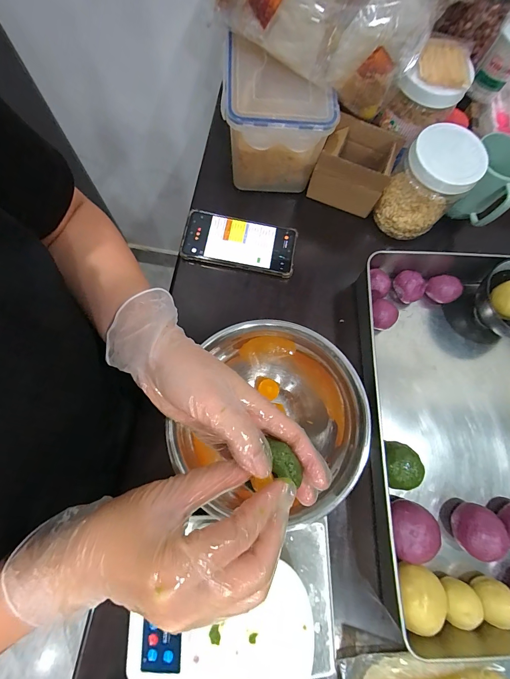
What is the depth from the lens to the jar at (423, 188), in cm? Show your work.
Edges: (378, 228), (473, 133)
True size across the line of sight ≈ 18.4 cm
Size in the image = √((473 − 378)² + (228 − 133)²) = 134 px
Focal length ≈ 310 px
Depth = focal length × true size ÷ size in the image = 310 × 18.4 ÷ 134 = 42.6 cm
